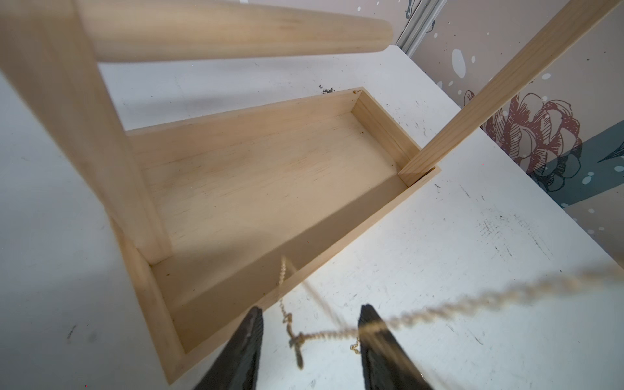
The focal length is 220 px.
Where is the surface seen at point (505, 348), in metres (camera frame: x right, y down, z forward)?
(0.189, 0.144, 0.213)

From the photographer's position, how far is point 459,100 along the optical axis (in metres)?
0.550

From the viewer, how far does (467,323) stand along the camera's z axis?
0.698 feet

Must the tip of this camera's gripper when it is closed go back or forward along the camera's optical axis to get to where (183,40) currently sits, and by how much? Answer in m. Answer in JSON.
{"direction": "back", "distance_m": 0.037}

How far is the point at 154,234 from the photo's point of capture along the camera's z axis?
12.3 centimetres

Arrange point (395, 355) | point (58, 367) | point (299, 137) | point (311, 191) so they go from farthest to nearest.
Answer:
point (299, 137) > point (311, 191) > point (58, 367) > point (395, 355)

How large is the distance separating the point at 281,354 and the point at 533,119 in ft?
2.012

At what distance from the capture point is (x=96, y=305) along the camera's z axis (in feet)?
0.435

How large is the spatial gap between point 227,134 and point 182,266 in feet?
0.372

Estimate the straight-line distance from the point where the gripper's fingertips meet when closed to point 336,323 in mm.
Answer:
94

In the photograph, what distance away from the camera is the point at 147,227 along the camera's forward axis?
0.371ft

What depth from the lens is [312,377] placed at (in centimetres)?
15.0

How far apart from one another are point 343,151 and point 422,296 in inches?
6.71

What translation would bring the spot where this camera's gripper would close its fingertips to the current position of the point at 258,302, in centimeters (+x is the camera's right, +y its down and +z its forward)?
(-3.1, 1.2, 3.5)

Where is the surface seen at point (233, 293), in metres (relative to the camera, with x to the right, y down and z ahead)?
(-0.056, 0.069, 0.158)

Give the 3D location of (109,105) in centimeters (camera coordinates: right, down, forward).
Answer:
(-5.5, -2.2, 6.0)

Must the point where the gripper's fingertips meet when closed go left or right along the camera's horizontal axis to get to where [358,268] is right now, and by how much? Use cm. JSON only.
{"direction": "right", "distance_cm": 4.4}

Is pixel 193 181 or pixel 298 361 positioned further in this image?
pixel 193 181

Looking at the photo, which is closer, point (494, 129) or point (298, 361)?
point (298, 361)

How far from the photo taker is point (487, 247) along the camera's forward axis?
0.919ft

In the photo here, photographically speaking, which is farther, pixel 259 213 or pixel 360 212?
pixel 360 212

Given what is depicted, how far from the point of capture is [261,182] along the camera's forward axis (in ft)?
0.703

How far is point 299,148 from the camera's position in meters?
0.255

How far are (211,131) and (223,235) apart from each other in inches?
3.42

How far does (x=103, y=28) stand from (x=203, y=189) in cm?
15.2

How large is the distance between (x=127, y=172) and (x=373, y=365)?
0.111 metres

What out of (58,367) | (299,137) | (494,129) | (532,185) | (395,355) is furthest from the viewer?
(494,129)
